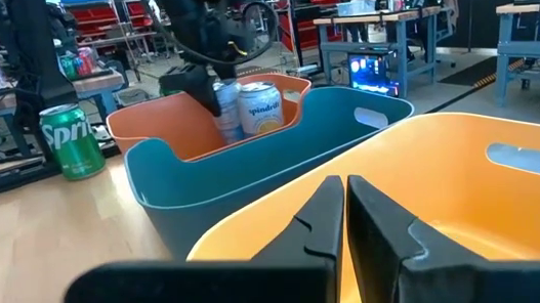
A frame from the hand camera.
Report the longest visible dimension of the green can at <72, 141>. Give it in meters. The overall length of the green can at <72, 141> works out to 0.12 m.
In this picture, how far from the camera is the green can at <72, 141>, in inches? Along the camera's viewing axis, the green can at <72, 141> is 21 in out.
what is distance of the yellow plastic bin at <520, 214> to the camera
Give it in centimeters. The camera sees the yellow plastic bin at <520, 214> at a depth of 27 cm.
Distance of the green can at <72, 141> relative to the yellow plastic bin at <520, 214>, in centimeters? The green can at <72, 141> lies at a distance from the yellow plastic bin at <520, 214> of about 63 cm.
